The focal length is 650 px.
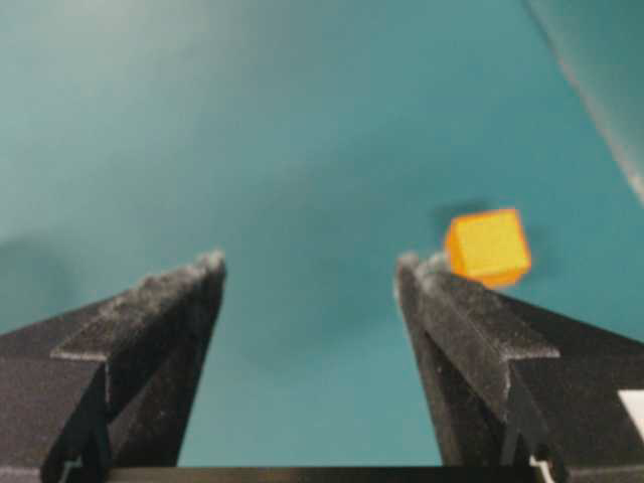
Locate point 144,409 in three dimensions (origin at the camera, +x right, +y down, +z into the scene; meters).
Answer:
(-0.034, 0.031, 0.129)

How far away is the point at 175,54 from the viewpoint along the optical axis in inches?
13.40

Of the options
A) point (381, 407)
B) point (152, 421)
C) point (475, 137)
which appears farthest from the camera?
point (475, 137)

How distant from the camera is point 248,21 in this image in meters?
0.348

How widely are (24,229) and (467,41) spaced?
23.7 centimetres

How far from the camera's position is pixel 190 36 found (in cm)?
34.5

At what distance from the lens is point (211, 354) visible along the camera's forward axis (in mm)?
280

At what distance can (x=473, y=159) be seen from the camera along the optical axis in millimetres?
312

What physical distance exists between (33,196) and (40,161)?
0.019 m

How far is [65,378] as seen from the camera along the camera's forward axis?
0.091 m

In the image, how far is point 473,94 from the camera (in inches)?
12.83

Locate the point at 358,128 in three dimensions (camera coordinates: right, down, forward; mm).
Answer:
(20, -60, 320)

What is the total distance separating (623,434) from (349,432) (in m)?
0.194

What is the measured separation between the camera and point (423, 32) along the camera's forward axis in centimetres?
34.1

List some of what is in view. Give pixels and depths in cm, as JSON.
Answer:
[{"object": "block", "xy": [488, 247], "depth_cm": 26.5}]

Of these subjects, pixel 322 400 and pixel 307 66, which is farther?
pixel 307 66

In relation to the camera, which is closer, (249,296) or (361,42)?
(249,296)

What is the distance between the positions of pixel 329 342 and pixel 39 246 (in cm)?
14.0
